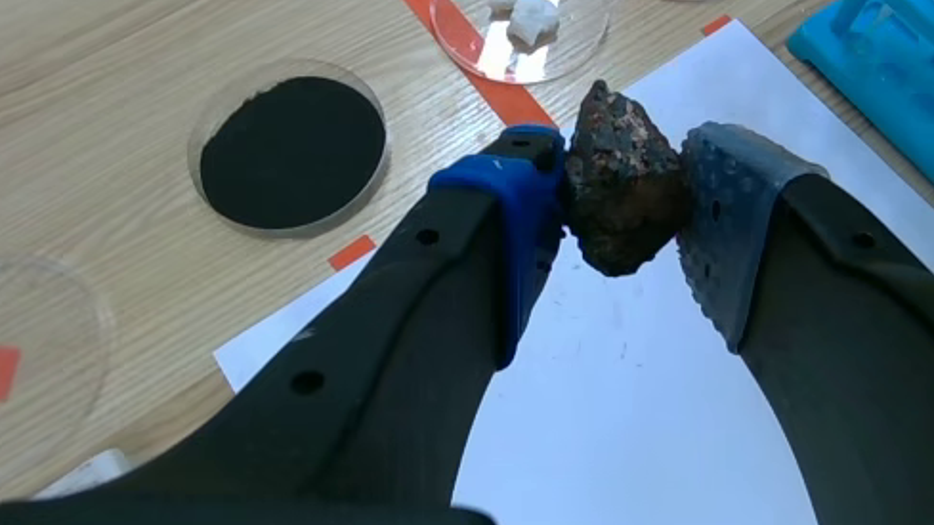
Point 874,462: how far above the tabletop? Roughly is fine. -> 21 cm
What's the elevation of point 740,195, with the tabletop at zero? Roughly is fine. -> 20 cm
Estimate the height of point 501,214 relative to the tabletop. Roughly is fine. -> 20 cm
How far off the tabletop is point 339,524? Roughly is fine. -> 25 cm
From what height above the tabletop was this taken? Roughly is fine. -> 31 cm
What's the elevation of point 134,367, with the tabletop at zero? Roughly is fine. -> 0 cm
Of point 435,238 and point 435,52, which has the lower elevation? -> point 435,52
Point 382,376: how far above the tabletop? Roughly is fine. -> 23 cm
